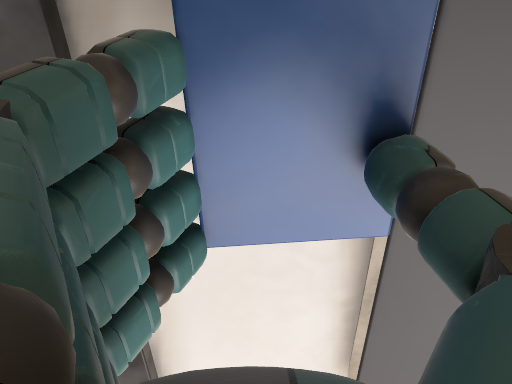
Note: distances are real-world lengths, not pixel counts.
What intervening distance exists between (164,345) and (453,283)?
1.103 ft

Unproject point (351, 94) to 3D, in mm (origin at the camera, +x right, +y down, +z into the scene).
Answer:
(36, -37, 160)

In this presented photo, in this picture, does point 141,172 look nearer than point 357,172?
Yes

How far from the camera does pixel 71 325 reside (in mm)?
69

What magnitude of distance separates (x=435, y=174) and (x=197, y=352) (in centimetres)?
33.3

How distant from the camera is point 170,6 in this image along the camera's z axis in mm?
225

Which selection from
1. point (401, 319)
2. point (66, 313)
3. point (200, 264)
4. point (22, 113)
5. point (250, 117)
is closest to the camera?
point (66, 313)

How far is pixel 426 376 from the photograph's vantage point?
9.1 centimetres

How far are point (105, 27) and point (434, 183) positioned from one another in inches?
7.51

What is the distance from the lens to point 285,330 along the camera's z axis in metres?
0.385

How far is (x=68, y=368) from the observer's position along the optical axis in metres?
0.054

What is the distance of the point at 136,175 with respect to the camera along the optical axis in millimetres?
138

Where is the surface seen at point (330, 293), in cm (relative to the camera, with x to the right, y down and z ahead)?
(6.2, 8.5, 35.4)

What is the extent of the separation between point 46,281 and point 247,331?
347 mm

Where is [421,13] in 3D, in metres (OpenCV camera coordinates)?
(0.056, -0.061, 0.144)

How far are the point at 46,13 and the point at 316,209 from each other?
0.537 feet

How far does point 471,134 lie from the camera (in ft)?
0.770

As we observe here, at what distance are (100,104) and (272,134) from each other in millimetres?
72

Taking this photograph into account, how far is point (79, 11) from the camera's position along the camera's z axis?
228 millimetres

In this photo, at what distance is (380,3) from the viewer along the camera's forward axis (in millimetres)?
142

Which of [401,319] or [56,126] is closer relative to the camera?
[56,126]

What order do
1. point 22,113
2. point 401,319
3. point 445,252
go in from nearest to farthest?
point 22,113 → point 445,252 → point 401,319

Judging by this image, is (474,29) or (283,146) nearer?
(283,146)
